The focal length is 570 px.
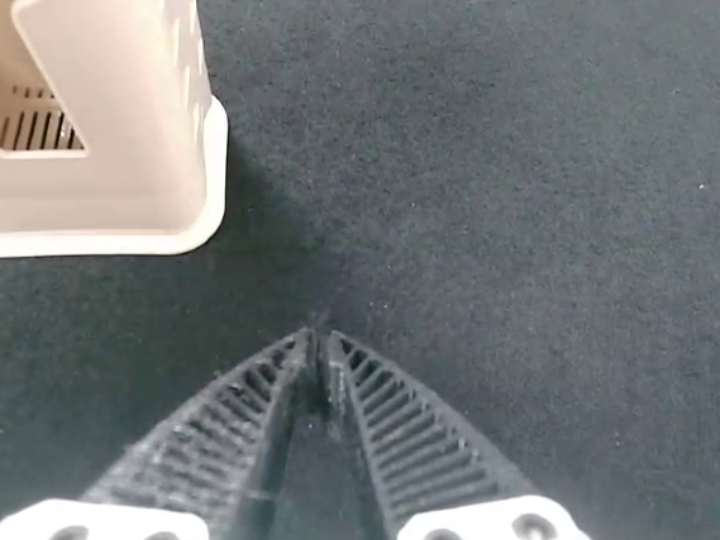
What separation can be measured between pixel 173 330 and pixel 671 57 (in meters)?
0.232

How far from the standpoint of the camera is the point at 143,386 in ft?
0.588

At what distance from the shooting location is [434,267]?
202 mm

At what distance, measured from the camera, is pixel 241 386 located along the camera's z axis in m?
0.111

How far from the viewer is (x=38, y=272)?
0.189m

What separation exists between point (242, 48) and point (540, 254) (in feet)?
0.469

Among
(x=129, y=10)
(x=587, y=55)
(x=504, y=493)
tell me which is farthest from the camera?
(x=587, y=55)

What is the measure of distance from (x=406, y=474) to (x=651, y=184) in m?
0.179

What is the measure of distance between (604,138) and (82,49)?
0.191m

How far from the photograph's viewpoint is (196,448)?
0.094 m

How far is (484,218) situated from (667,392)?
0.273 feet

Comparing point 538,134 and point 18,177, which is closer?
point 18,177

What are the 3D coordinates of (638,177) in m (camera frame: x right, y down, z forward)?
(0.107, -0.036, 0.223)

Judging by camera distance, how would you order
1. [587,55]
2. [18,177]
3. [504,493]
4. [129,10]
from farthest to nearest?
[587,55] → [18,177] → [129,10] → [504,493]

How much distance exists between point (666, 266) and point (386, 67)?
0.131 m

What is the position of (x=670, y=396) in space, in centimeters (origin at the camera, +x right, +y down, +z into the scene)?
(10.2, 4.1, 19.2)

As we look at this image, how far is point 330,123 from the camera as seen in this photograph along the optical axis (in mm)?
221

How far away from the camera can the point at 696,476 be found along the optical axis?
0.603 feet

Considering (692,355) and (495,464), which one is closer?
(495,464)

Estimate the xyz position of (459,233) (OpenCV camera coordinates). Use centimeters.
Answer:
(3.6, -1.3, 20.8)

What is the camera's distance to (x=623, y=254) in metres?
0.210

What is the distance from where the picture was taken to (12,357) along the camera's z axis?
0.179 m

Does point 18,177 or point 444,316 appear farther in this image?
point 444,316
